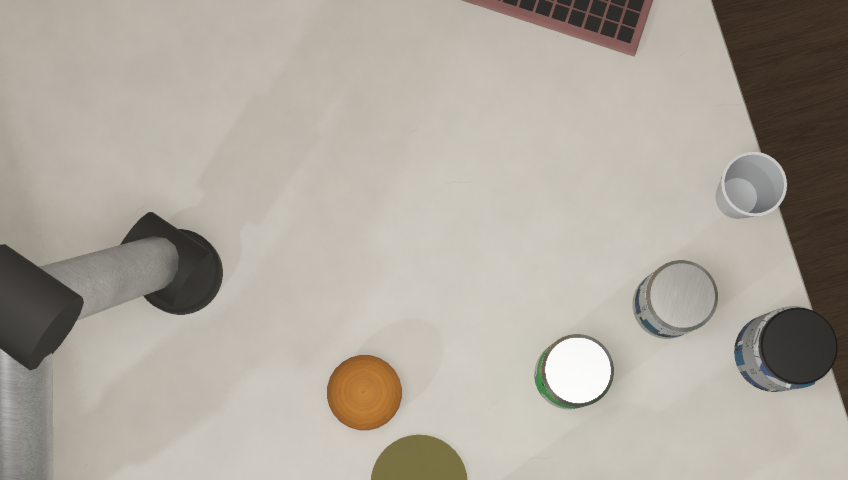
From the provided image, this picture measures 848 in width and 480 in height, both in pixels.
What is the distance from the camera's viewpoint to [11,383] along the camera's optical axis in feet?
3.930

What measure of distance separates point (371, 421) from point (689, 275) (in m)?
0.361

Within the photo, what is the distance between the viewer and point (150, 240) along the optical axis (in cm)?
148.7

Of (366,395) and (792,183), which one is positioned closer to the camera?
(366,395)

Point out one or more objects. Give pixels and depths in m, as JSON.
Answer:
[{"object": "can", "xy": [675, 299], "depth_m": 1.554}, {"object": "jar", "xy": [785, 349], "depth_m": 1.534}]

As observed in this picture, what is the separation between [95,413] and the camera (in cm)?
164.8

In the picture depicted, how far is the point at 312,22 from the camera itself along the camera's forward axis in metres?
1.706

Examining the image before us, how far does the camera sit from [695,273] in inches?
61.32

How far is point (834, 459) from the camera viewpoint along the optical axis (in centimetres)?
164.1

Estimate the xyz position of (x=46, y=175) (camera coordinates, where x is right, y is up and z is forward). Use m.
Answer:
(-0.417, 0.071, 1.683)

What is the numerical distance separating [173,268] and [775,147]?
4.719ft

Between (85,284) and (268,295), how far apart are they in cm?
41.4

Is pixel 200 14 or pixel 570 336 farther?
pixel 200 14

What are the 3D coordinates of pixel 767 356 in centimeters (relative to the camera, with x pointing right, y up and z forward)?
(34.6, -11.7, 153.3)

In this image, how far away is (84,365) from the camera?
65.16 inches

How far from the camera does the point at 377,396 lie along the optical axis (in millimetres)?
1579

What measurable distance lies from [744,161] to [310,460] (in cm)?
56.4

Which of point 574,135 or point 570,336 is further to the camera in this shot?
point 574,135
